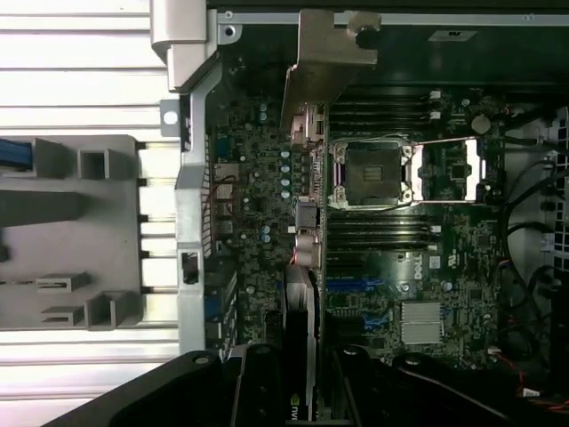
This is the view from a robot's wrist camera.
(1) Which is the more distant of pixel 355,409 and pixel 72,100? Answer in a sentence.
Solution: Of pixel 355,409 and pixel 72,100, the more remote from the camera is pixel 72,100.
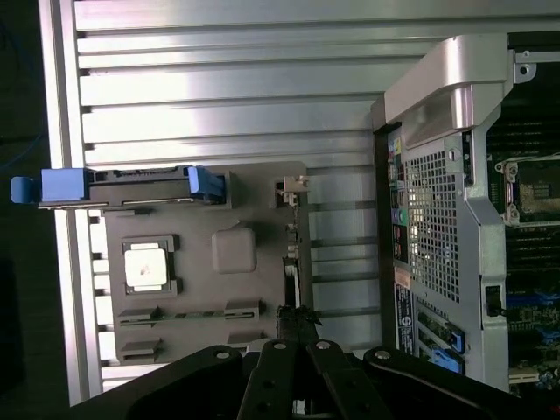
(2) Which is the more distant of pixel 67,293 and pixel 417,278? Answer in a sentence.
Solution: Of pixel 67,293 and pixel 417,278, the more remote from the camera is pixel 67,293.
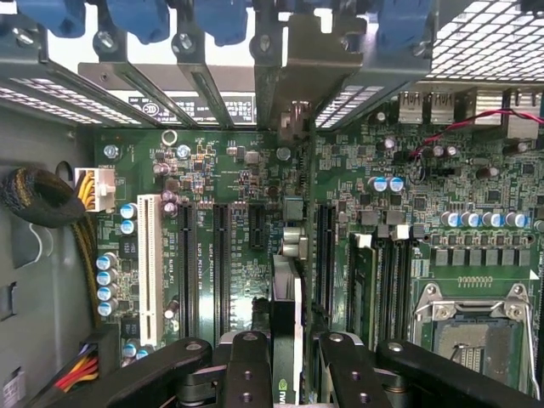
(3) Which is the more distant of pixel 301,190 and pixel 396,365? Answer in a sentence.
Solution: Of pixel 301,190 and pixel 396,365, the more remote from the camera is pixel 301,190.
